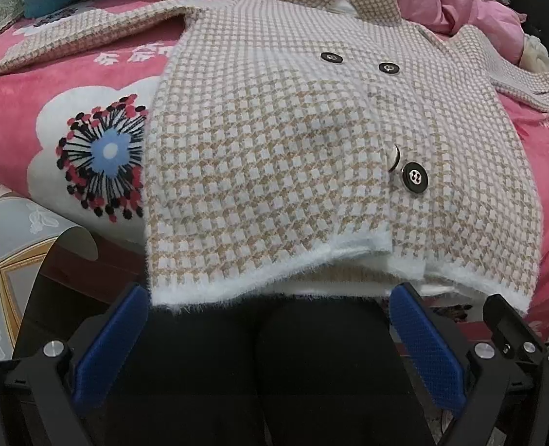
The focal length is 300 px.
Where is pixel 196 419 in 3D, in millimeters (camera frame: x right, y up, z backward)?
(-49, -129, -159)

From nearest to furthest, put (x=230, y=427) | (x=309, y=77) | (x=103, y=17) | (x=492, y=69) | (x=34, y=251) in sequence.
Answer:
(x=230, y=427), (x=34, y=251), (x=309, y=77), (x=103, y=17), (x=492, y=69)

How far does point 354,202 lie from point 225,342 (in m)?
0.14

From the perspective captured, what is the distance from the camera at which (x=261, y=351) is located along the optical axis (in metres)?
0.22

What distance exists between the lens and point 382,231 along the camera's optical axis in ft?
0.66

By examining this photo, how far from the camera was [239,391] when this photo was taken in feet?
0.61

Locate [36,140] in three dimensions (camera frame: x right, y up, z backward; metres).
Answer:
(-0.254, 0.084, -0.235)

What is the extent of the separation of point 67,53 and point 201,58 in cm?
23.1

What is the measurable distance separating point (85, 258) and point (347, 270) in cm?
27.4

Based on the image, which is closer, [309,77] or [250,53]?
[309,77]

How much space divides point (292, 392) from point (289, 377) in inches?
0.49

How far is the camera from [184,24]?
1.135ft

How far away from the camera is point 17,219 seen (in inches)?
7.86

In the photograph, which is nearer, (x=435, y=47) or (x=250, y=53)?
(x=250, y=53)

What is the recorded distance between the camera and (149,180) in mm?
220

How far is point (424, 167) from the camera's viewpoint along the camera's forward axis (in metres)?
0.24

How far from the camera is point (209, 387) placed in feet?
0.58

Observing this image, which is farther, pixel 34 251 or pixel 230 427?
pixel 34 251

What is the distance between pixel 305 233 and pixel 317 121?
9.1 centimetres

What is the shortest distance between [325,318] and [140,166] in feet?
0.65

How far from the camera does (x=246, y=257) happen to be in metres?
0.22

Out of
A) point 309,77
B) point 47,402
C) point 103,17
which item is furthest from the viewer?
point 103,17

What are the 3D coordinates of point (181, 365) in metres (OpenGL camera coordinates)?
(-0.063, -0.099, -0.183)
